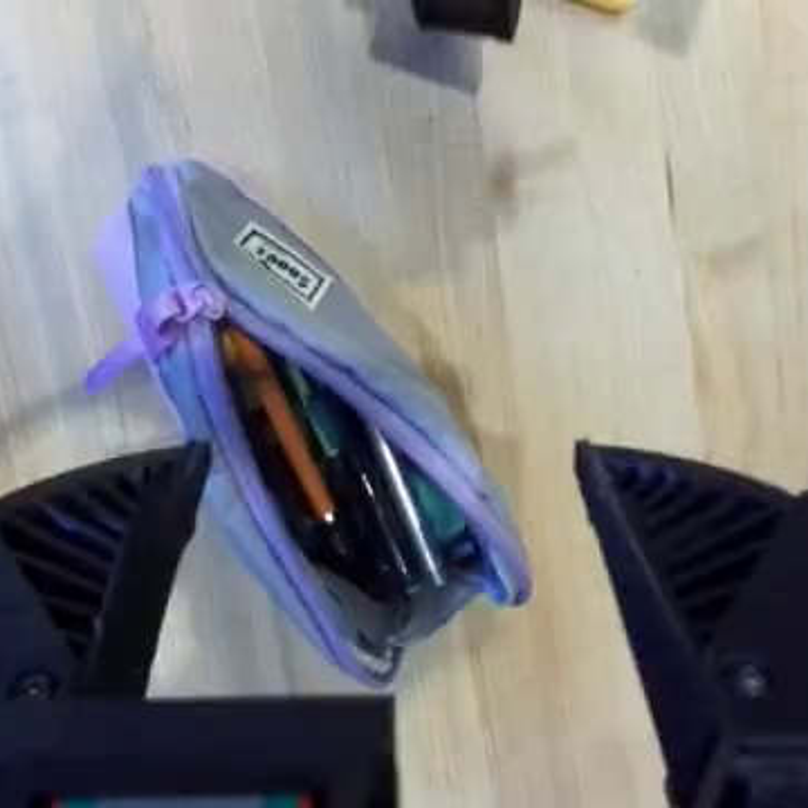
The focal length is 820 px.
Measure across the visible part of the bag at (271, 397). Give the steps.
Real size ≈ 22.1 cm
Edge pixels: (114, 218), (457, 609)
Size in the image = √((457 - 114)² + (609 - 218)²) = 520 px
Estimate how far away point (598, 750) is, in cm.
42.5
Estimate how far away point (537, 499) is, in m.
0.402
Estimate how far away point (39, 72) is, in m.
0.341
